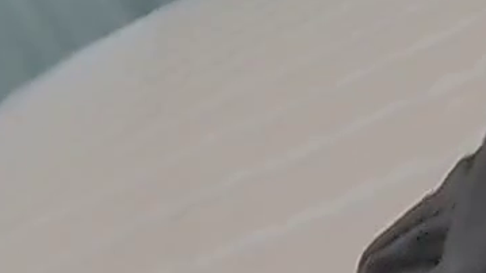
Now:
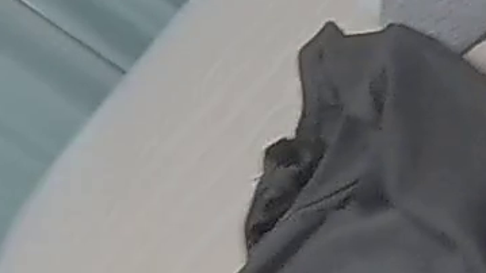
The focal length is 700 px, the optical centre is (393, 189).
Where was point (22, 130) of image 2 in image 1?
[47, 8]
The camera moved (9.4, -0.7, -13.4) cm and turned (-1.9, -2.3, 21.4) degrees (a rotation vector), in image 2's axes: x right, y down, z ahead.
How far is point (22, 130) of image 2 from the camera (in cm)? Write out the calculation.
Match in image 1: (47, 8)
Lens distortion: too large to triangulate
Depth by eye ≈ 166.5 cm
